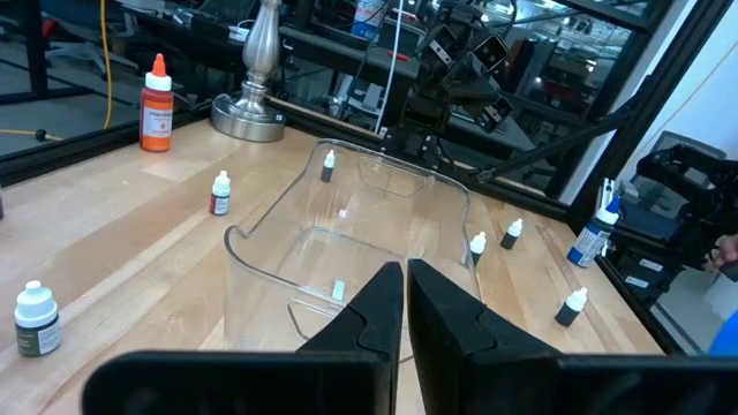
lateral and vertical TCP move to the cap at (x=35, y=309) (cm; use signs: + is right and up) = (-20.2, -6.9)
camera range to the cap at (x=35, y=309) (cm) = 21.0
